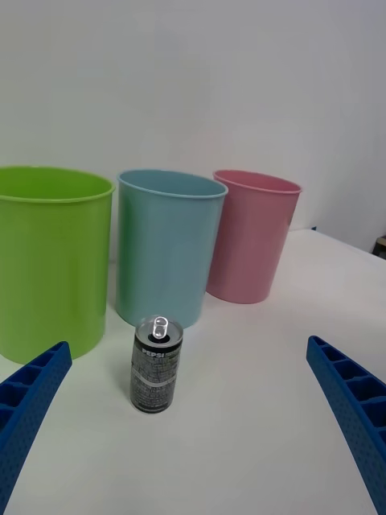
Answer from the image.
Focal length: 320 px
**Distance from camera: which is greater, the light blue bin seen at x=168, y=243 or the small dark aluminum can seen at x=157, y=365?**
the light blue bin

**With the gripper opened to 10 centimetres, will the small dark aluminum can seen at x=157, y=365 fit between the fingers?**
yes

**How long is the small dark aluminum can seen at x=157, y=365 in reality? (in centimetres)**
11.4 centimetres

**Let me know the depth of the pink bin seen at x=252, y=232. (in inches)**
21.5 inches

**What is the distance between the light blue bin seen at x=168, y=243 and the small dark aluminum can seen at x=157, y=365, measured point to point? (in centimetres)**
17.0 centimetres

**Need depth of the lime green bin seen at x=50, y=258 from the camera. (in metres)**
0.345 metres

